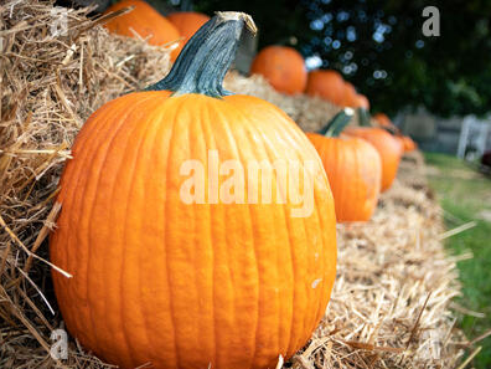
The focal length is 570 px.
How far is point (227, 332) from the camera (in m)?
0.53
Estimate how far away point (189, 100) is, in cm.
57.0
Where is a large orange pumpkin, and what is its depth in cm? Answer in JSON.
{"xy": [184, 236], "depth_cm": 51.9}
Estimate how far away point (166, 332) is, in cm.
52.6
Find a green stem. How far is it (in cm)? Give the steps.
Position in the image: (207, 57)
Endpoints: (175, 95), (244, 14)
Size in pixels = √((244 − 175)² + (95 − 14)²) = 106 px
True size ≈ 11.1 cm
Depth = focal length × true size / size in pixels = 570 × 11.1 / 106 = 59.7 cm
